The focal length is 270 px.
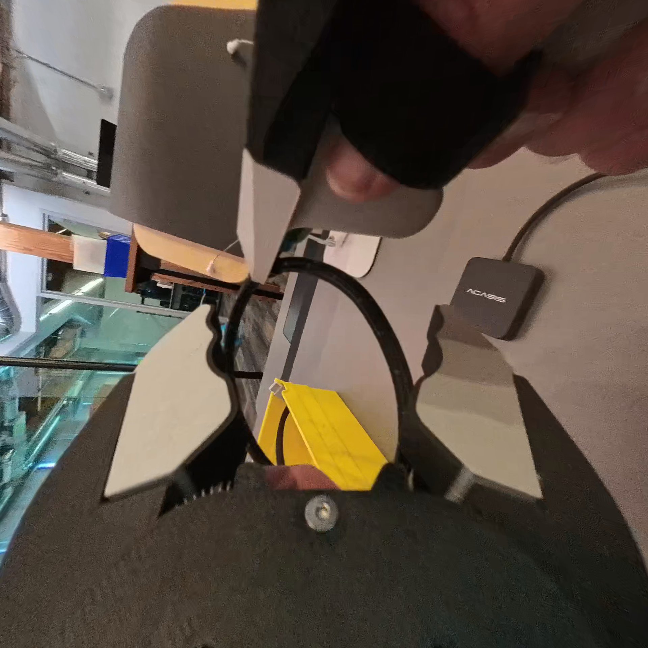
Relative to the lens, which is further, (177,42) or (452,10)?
(177,42)

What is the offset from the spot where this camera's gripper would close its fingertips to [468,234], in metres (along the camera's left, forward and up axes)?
(-0.143, 0.126, 0.078)

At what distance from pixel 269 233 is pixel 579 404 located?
222 millimetres

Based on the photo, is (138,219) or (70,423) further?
(70,423)

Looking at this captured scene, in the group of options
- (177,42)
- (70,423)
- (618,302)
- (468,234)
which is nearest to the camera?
(618,302)

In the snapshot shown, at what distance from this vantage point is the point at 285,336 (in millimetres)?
680

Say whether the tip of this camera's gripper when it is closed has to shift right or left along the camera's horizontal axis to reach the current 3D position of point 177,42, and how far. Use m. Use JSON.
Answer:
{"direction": "left", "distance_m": 0.198}

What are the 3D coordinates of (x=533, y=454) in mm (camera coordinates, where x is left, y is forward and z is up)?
(-48, 62, -30)

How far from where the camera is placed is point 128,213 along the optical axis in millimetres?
436

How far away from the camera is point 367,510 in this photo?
49 mm

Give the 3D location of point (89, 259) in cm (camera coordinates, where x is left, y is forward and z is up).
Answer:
(120.8, 139.9, 33.4)

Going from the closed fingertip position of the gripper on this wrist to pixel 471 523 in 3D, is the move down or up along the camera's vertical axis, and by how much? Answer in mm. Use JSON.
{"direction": "down", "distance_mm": 45}

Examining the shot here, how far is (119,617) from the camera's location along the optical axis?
0.038 meters

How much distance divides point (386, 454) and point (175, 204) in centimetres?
44.3

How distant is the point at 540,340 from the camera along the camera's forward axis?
202 mm

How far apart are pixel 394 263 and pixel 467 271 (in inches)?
4.80

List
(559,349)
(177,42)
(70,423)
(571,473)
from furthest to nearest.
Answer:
1. (70,423)
2. (177,42)
3. (559,349)
4. (571,473)

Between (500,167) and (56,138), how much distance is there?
4.930m

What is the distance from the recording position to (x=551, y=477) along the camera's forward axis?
0.058 m

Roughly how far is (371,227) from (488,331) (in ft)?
0.607

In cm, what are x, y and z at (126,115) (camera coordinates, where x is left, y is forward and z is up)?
(31.9, 44.0, 33.7)

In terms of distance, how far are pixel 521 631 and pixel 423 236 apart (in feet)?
1.088

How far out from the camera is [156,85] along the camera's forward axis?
390 mm

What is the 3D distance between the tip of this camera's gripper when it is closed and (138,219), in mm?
428

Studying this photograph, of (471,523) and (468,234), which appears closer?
(471,523)

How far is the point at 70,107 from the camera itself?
10.479 feet

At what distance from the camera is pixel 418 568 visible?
4.3 cm
